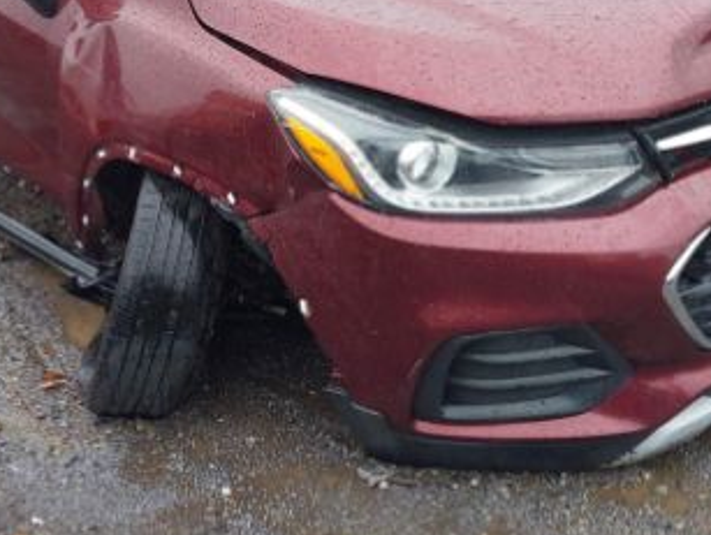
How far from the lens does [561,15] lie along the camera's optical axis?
7.47 feet

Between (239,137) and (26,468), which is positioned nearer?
(239,137)

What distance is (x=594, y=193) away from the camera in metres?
2.20

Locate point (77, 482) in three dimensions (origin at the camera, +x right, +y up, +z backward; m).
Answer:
(-0.68, -0.53, -2.86)

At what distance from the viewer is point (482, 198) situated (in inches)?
87.2

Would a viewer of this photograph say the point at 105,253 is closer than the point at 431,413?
No

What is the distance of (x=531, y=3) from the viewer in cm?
231

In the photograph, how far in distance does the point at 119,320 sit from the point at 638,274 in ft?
4.11

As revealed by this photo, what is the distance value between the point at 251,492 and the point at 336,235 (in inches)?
31.0

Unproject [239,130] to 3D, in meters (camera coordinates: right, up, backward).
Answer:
(-0.24, 0.28, -2.40)

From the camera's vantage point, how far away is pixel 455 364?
2364 millimetres

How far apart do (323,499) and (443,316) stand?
0.68 metres

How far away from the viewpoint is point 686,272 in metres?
2.25

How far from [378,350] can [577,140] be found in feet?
1.86

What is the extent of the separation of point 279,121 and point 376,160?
22 cm

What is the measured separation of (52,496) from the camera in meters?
2.83

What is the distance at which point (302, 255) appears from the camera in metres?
2.37

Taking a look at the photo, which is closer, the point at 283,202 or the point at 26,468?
the point at 283,202

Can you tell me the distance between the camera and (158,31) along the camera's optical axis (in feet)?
8.48

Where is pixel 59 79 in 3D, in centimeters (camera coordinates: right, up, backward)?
(-75, 48, -292)

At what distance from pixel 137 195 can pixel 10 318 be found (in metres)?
1.05
